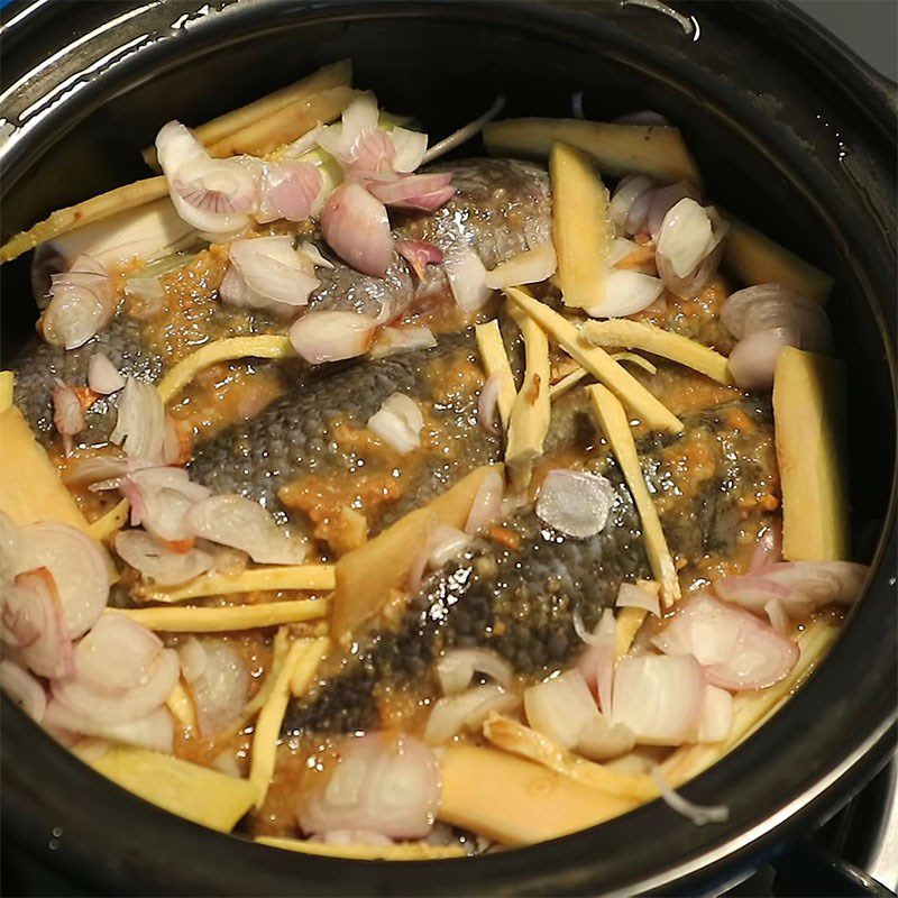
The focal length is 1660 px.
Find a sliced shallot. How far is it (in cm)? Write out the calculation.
Pixel: (373, 788)
Edge pixels: (296, 802), (438, 777)
Size in the image = √((438 - 296)² + (802 - 777)²) = 144 px
Actual size ≈ 2.9 cm
Distance from the camera = focal length · actual size / size in the image = 1660 · 2.9 / 144 = 33.4 cm
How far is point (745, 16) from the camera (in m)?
0.377
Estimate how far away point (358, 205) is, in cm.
39.6
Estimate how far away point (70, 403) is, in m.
0.384
